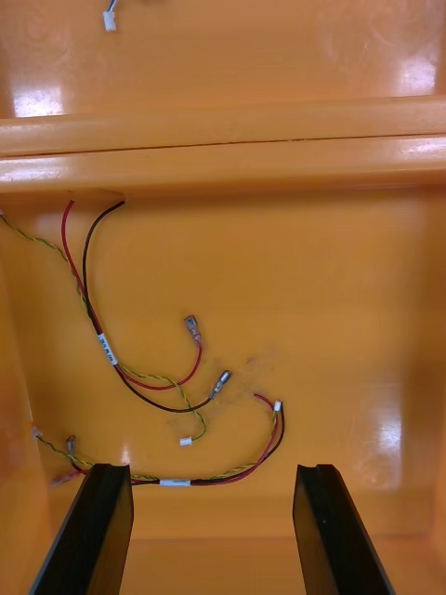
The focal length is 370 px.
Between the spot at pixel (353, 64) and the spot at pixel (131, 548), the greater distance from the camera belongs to the spot at pixel (131, 548).
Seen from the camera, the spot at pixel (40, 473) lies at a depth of 28 centimeters.
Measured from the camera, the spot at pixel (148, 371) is 25 centimeters away.
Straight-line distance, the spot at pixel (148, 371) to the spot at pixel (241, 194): 13 centimeters.
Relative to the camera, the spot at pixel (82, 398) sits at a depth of 26 centimeters.
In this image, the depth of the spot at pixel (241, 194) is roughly 22 centimeters.
